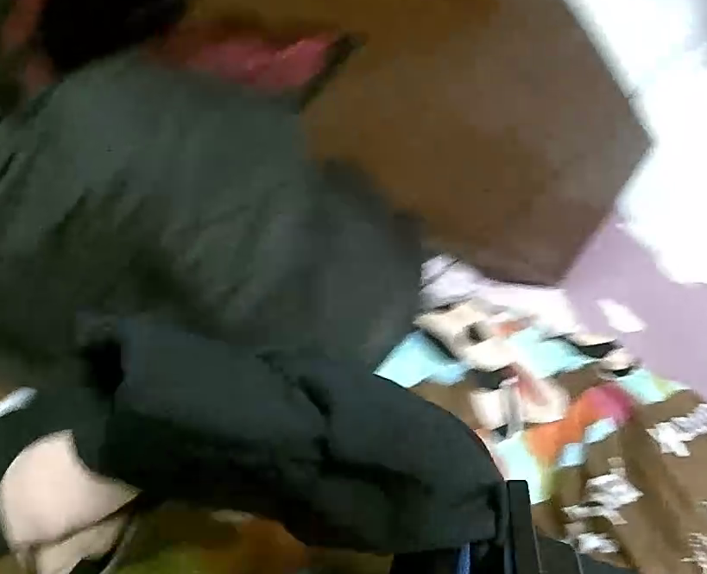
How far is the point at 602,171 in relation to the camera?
41.92 inches

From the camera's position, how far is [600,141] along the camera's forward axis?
3.166 feet

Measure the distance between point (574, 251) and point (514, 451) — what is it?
0.913 m

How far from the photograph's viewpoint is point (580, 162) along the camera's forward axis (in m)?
0.980

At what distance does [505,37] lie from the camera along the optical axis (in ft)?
2.125

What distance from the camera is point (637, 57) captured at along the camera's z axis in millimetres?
908

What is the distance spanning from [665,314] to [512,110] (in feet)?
2.444

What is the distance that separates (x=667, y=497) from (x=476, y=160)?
567mm

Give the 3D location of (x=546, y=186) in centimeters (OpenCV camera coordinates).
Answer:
(36.3, -20.3, 96.5)

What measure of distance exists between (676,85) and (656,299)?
554 millimetres

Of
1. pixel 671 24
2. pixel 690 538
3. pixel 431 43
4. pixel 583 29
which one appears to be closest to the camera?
pixel 690 538

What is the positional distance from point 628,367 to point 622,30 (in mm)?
653

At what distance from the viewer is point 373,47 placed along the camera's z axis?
0.554 metres

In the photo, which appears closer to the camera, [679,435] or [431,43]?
[431,43]

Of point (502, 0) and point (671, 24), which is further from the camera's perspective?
point (671, 24)

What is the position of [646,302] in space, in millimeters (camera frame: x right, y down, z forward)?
(734, 25, 1194)

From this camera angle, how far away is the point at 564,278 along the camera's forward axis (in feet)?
4.231

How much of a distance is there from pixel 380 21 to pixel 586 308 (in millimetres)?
853

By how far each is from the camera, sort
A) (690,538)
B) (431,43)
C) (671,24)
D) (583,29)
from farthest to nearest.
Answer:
(671,24), (583,29), (431,43), (690,538)

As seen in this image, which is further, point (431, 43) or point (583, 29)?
point (583, 29)

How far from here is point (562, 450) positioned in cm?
54.7

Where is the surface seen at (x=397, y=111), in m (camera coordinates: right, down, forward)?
(0.047, -0.221, 0.641)

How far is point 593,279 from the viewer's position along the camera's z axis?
4.266 ft
